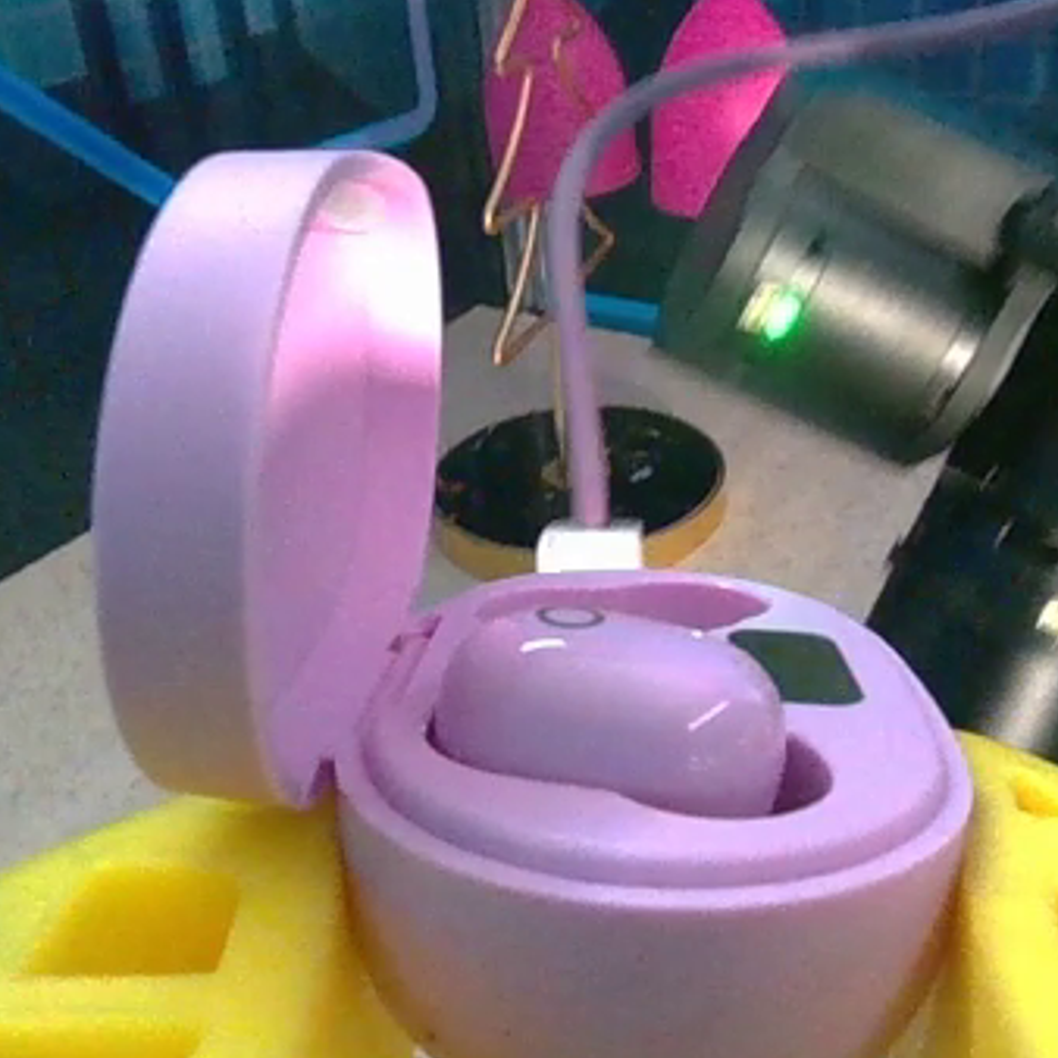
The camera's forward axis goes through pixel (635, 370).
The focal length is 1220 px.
Write the position of the seated earbud relative to the camera as x, y, z, in millimeters, using the axes x right, y down, z forward.
(1, 19, 67)
